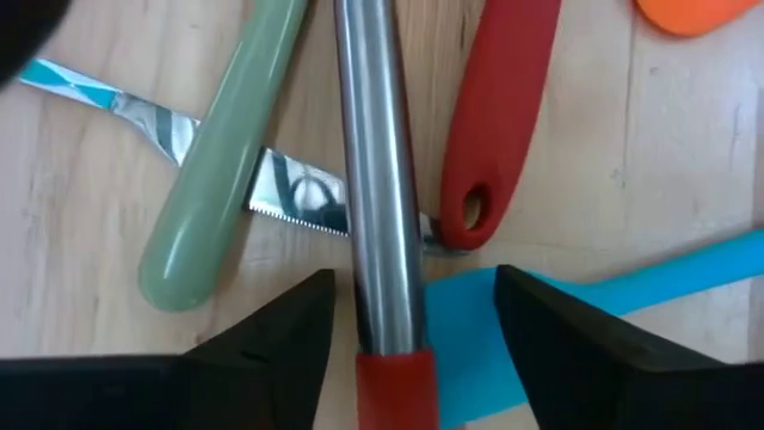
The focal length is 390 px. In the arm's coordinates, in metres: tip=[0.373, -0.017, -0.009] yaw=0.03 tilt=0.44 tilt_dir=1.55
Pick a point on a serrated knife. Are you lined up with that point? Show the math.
Serrated knife: at (288, 196)
Where the gripper would land: (420, 286)
Gap right in the image ≈ -0.037 m
Gap up in the image ≈ 0.025 m
Image right, in the arm's axes = (cos(yaw), sin(yaw)) = (cos(0.03), sin(0.03)) = (1.000, 0.030)
Image up, in the arm's axes = (-sin(yaw), cos(yaw)) = (-0.030, 1.000)
Move = gap right × image right + gap up × image up = -0.037 × (1.000, 0.030) + 0.025 × (-0.030, 1.000) = (-0.038, 0.024) m
New position = tip + move = (0.373, -0.017) + (-0.038, 0.024) = (0.335, 0.007) m
Distance to move = √((-0.038)² + 0.024²) = 0.045 m
Lined up (within 0.02 m)? 0.045 ≥ 0.02, so no
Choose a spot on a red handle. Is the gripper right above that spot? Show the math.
Red handle: at (496, 118)
Where the gripper would land: (420, 286)
Gap right in the image ≈ 0.019 m
Gap up in the image ≈ 0.044 m
Image right, in the arm's axes = (cos(yaw), sin(yaw)) = (cos(0.03), sin(0.03)) = (1.000, 0.030)
Image up, in the arm's axes = (-sin(yaw), cos(yaw)) = (-0.030, 1.000)
Move = gap right × image right + gap up × image up = 0.019 × (1.000, 0.030) + 0.044 × (-0.030, 1.000) = (0.018, 0.045) m
New position = tip + move = (0.373, -0.017) + (0.018, 0.045) = (0.391, 0.028) m
Distance to move = √(0.018² + 0.045²) = 0.048 m
Lined up (within 0.02 m)? 0.048 ≥ 0.02, so no
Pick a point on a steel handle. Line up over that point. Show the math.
Steel handle: at (375, 179)
Where the gripper would land: (420, 286)
Gap right in the image ≈ -0.012 m
Gap up in the image ≈ 0.026 m
Image right, in the arm's axes = (cos(yaw), sin(yaw)) = (cos(0.03), sin(0.03)) = (1.000, 0.030)
Image up, in the arm's axes = (-sin(yaw), cos(yaw)) = (-0.030, 1.000)
Move = gap right × image right + gap up × image up = -0.012 × (1.000, 0.030) + 0.026 × (-0.030, 1.000) = (-0.013, 0.026) m
New position = tip + move = (0.373, -0.017) + (-0.013, 0.026) = (0.360, 0.009) m
Distance to move = √((-0.013)² + 0.026²) = 0.029 m
Lined up before the move (within 0.02 m)? 0.029 ≥ 0.02, so no
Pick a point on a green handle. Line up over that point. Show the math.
Green handle: at (227, 169)
Where the gripper would land: (420, 286)
Gap right in the image ≈ -0.053 m
Gap up in the image ≈ 0.032 m
Image right, in the arm's axes = (cos(yaw), sin(yaw)) = (cos(0.03), sin(0.03)) = (1.000, 0.030)
Image up, in the arm's axes = (-sin(yaw), cos(yaw)) = (-0.030, 1.000)
Move = gap right × image right + gap up × image up = -0.053 × (1.000, 0.030) + 0.032 × (-0.030, 1.000) = (-0.054, 0.030) m
New position = tip + move = (0.373, -0.017) + (-0.054, 0.030) = (0.319, 0.013) m
Distance to move = √((-0.054)² + 0.030²) = 0.062 m
Lined up before the move (within 0.02 m)? 0.062 ≥ 0.02, so no
